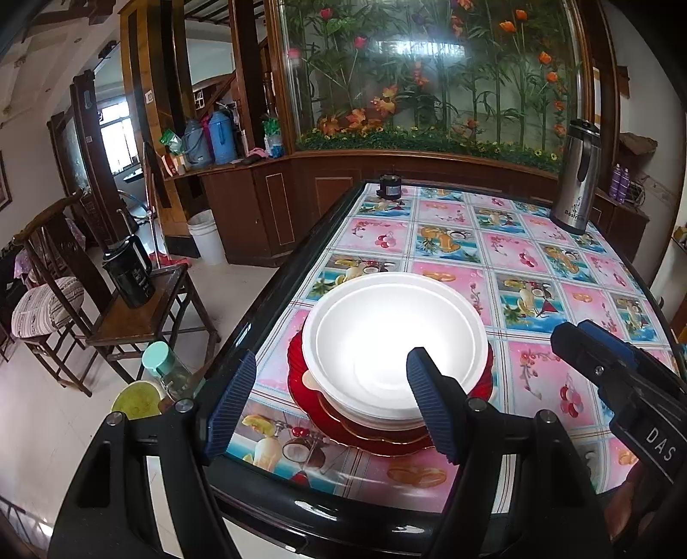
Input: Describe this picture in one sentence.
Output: A black two-fingered gripper reaches toward white bowls stacked on a red plate, on a table with a colourful patterned cover, in a room with wooden chairs and a large floral glass panel.
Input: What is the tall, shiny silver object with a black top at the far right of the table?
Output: A vacuum flask or thermos
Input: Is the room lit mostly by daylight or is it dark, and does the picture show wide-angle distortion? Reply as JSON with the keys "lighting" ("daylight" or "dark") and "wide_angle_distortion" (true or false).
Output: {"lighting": "daylight", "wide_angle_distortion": true}
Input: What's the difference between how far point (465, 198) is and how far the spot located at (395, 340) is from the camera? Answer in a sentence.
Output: I'd say 39.7 cm.
